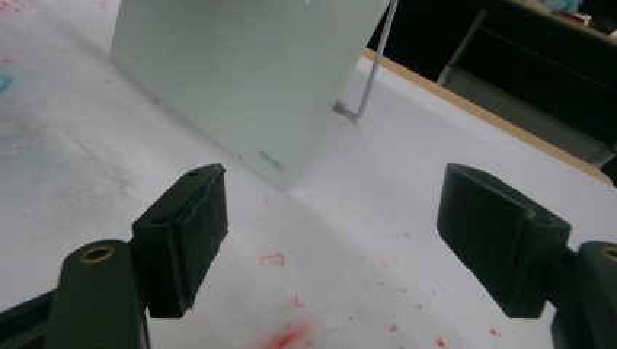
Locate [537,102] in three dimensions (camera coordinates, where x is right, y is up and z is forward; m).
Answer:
(1.076, 0.336, 1.471)

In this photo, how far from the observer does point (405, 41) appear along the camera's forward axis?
166.6cm

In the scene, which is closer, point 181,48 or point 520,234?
point 520,234

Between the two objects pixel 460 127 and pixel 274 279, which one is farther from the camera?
pixel 460 127

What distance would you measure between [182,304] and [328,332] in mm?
113

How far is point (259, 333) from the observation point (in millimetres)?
154

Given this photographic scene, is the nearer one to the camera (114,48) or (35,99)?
(35,99)

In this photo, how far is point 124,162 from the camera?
8.15 inches

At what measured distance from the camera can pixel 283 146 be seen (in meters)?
0.220

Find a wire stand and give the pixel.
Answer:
[371, 80]

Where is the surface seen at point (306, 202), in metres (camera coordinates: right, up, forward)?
(-0.001, -0.020, 0.225)

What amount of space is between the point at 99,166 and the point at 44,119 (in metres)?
0.060

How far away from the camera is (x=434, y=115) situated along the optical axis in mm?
381

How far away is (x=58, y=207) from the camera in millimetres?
172

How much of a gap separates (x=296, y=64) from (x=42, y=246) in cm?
17.2

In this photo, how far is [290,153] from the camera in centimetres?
21.9

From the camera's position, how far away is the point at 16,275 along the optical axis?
14.4 cm

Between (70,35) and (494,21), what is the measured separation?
1.639 m
